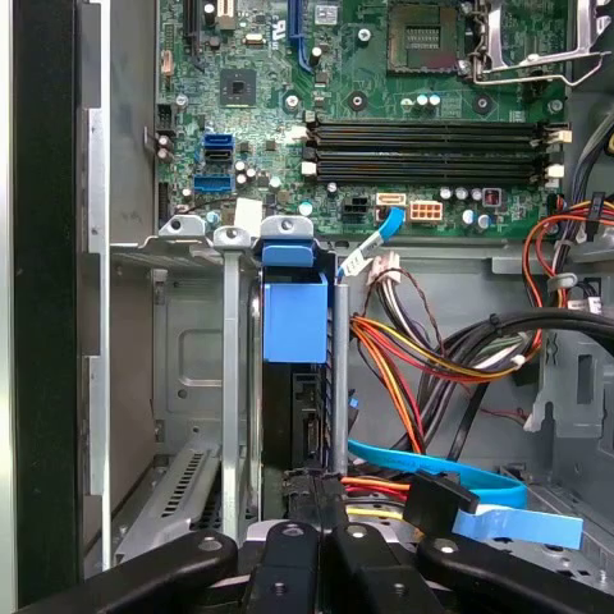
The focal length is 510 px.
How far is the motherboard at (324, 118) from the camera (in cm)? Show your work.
Physical span ≈ 24.5 cm
Opposite edges: (158, 117), (563, 120)
Apparent span = √((563 - 158)² + (120 - 117)²) = 405 px
Distance from the camera = focal length × physical span / apparent span = 510 × 24.5 / 405 = 30.9 cm
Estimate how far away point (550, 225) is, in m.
0.286
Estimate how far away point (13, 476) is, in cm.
15.6
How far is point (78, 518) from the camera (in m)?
0.156
